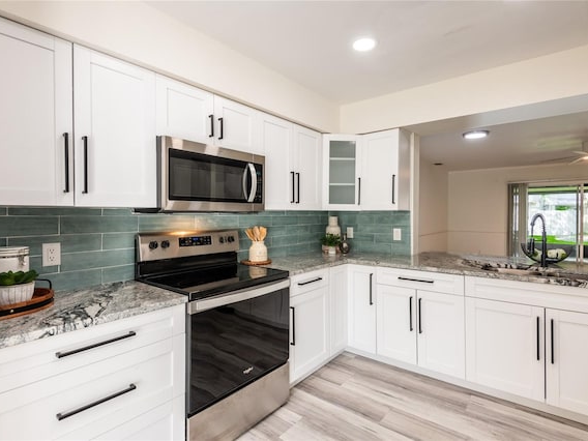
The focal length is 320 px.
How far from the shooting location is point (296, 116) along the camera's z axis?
8.99 ft

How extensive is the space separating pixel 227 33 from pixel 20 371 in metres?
1.99

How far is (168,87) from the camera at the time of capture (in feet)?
6.19

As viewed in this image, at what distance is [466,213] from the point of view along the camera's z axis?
6787 millimetres

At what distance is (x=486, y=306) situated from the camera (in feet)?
7.36

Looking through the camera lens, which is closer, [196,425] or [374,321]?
[196,425]

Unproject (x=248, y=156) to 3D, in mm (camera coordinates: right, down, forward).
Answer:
(-318, -456, 2291)

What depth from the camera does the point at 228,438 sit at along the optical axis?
183cm

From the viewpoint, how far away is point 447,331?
7.97 ft

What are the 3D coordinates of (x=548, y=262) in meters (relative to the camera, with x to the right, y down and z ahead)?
(1.97, 0.32, 2.39)

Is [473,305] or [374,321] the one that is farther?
[374,321]

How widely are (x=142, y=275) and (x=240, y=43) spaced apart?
163 centimetres

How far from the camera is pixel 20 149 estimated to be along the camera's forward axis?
1.38m

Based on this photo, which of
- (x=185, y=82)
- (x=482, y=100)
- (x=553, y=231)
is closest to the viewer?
(x=185, y=82)

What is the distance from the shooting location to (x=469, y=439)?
185 cm

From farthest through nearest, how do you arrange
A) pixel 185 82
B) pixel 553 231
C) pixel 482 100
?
pixel 553 231 > pixel 482 100 > pixel 185 82

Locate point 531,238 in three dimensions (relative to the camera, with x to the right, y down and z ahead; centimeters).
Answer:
(195, 15, 254)

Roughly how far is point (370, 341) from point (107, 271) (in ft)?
7.09

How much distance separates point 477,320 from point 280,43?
7.86ft

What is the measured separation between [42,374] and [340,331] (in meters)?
2.20

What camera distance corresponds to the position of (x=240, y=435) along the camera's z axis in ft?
6.27

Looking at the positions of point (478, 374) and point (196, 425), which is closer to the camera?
point (196, 425)

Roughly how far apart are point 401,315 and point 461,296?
1.69ft
